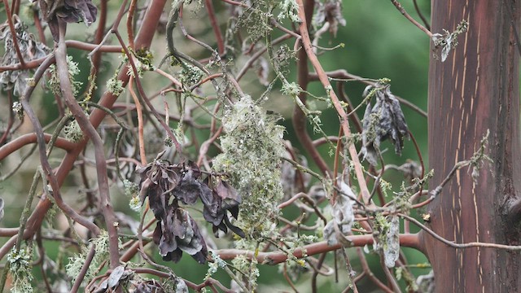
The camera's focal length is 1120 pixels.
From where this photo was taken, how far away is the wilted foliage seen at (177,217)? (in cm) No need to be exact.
Around 156 centimetres
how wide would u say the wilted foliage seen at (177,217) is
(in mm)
Around 117 millimetres
